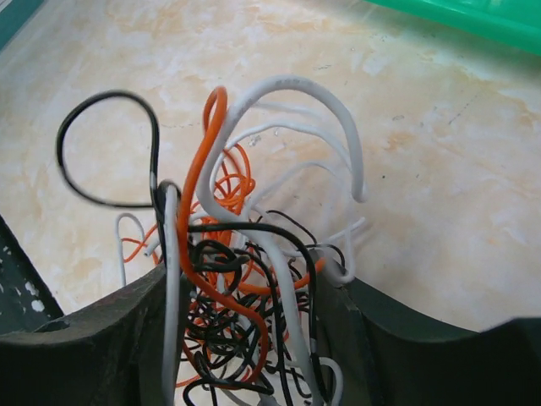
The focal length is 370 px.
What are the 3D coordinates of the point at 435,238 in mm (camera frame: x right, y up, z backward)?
(79, -17, -177)

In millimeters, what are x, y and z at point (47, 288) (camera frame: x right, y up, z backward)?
(-156, -60, -250)

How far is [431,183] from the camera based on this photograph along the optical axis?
0.615 ft

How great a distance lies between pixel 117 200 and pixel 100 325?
197 mm

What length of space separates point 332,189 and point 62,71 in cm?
28.7

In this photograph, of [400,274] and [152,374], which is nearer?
[152,374]

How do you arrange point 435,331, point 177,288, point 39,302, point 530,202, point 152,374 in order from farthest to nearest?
point 39,302 > point 530,202 > point 177,288 > point 152,374 > point 435,331

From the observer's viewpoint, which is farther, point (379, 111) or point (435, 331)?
point (379, 111)

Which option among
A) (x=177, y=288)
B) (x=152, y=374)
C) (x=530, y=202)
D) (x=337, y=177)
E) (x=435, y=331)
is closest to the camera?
(x=435, y=331)

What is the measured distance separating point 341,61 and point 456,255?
136 millimetres

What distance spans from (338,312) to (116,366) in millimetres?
56

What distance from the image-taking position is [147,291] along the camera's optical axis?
9.4 centimetres

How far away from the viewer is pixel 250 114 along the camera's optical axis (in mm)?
242

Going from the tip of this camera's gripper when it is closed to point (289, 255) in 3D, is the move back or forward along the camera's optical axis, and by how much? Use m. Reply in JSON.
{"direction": "forward", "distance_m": 0.043}

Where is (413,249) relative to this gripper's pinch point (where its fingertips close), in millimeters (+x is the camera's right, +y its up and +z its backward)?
(77, -1, -30)

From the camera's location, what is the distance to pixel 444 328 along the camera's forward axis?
2.84 inches

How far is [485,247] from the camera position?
0.17m

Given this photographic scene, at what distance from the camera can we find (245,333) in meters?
0.16

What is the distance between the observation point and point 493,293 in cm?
16.1

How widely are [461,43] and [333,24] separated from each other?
0.265ft

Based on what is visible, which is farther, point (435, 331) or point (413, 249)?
point (413, 249)

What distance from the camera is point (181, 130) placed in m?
0.26

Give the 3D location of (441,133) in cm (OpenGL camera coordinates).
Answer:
(9.1, 3.7, -19.5)

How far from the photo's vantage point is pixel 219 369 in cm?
18.5

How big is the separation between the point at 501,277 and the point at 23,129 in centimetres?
37.6

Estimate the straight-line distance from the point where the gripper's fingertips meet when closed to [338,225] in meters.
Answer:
0.07

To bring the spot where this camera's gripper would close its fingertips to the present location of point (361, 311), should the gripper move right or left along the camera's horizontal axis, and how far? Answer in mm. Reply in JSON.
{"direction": "right", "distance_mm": 28}
